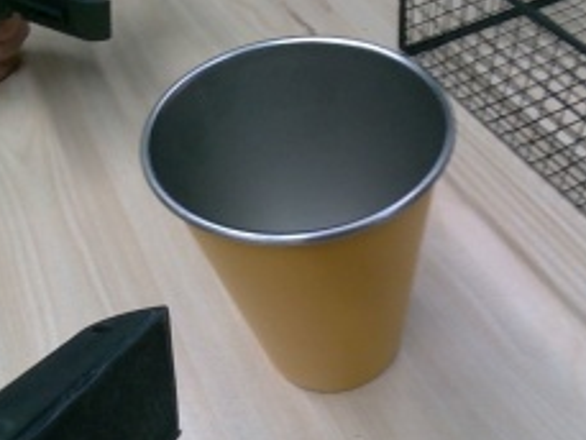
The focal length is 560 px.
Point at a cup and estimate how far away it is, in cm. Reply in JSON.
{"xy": [298, 139], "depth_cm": 20.1}
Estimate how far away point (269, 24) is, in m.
0.387
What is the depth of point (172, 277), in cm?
26.3
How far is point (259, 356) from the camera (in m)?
0.238
